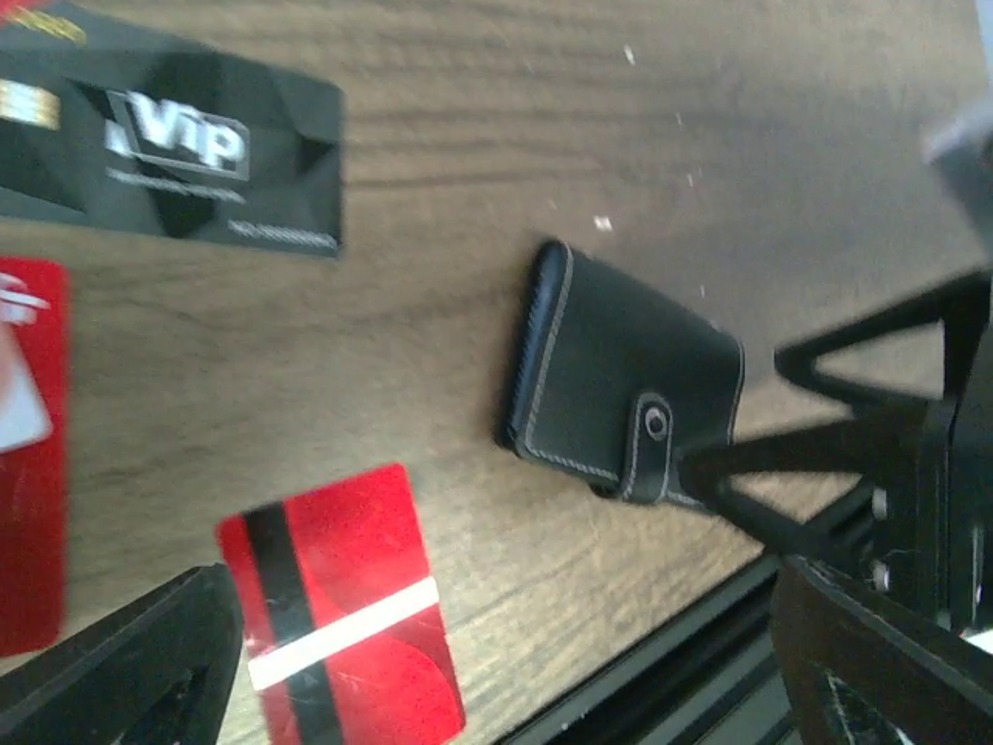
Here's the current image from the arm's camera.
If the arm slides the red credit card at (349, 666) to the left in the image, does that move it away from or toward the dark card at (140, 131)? toward
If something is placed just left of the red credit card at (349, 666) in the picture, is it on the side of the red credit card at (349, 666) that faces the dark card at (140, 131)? yes
